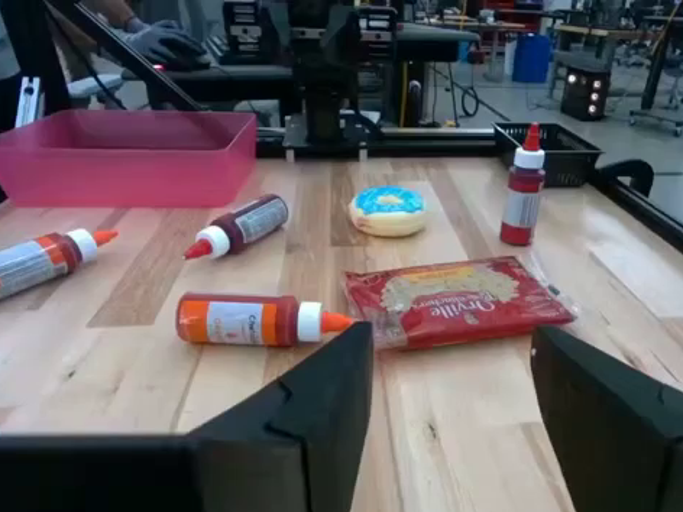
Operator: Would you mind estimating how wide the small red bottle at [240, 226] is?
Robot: about 35 millimetres
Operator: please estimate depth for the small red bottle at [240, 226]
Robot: about 435 millimetres
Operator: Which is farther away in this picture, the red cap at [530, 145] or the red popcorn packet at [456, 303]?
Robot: the red cap
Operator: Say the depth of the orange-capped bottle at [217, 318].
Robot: about 313 millimetres
